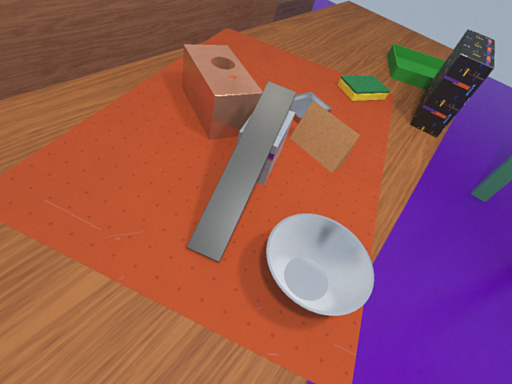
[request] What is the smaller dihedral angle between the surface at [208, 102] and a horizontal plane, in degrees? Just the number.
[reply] 90
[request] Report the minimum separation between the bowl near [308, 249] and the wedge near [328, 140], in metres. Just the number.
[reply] 0.149
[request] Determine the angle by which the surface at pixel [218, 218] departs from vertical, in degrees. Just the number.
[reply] 62
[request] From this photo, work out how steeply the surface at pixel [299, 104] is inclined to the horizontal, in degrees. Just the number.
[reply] 1
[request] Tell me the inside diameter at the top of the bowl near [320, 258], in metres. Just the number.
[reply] 0.113
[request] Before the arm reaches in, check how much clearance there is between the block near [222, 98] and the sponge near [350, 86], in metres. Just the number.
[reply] 0.273
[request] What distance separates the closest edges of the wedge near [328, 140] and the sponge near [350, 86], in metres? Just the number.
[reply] 0.201
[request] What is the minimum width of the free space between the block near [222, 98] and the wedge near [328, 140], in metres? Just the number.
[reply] 0.066
